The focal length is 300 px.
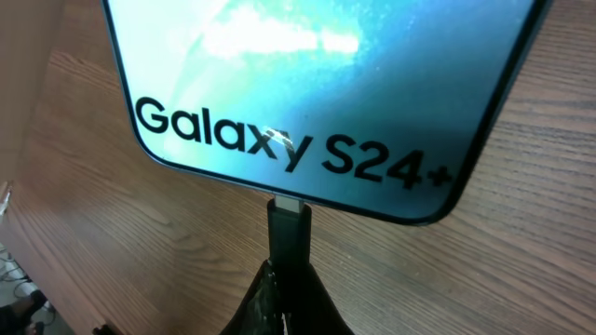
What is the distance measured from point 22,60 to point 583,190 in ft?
2.909

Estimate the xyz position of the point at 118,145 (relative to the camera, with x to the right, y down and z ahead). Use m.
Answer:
(-0.287, -0.033, 0.488)

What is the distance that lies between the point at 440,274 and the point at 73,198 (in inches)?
23.21

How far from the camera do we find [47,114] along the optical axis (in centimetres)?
59.8

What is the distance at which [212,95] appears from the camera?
0.206 ft

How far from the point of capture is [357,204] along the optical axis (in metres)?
0.065

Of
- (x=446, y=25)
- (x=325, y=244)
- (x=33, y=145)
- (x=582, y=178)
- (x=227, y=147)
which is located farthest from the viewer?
(x=33, y=145)

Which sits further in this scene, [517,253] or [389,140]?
[517,253]

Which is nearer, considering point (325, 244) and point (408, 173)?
point (408, 173)

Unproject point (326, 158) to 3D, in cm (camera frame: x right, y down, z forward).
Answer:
(0.6, -0.2, 6.2)

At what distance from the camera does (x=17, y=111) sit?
627 mm

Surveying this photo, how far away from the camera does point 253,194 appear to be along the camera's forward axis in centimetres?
36.5

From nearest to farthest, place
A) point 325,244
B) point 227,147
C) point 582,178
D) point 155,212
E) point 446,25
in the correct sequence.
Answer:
point 446,25 → point 227,147 → point 582,178 → point 325,244 → point 155,212

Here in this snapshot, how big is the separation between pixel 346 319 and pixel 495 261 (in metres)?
0.149

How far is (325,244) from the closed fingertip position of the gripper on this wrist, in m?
0.233

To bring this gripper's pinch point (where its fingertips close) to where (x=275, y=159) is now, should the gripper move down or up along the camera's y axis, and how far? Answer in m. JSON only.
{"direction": "up", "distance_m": 0.036}

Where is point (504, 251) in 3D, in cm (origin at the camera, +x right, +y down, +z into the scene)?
(17.5, 7.2, 25.1)

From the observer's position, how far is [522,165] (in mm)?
250

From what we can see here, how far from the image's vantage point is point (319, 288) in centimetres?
7.3

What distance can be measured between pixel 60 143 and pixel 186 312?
41.9 cm

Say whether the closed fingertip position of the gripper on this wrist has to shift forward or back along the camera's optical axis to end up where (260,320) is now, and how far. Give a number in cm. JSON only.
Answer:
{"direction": "back", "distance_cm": 3.6}

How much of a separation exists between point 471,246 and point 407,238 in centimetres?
5.3

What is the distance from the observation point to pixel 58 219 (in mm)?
549

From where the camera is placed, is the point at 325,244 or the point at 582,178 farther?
the point at 325,244

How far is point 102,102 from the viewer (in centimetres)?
51.7

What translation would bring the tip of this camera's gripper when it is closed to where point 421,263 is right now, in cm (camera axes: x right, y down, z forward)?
(11.7, 5.6, 18.3)

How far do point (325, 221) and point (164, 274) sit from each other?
0.254 metres
